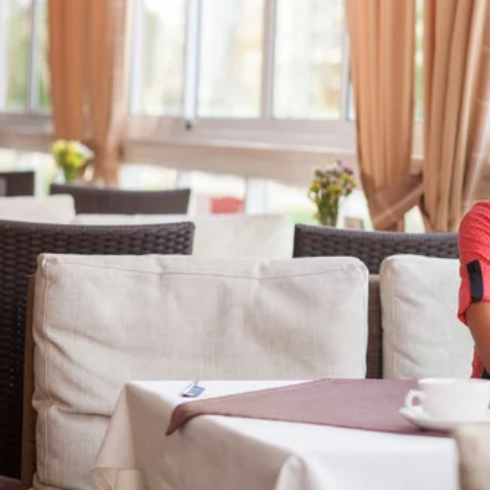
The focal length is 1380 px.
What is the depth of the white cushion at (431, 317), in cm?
318.4
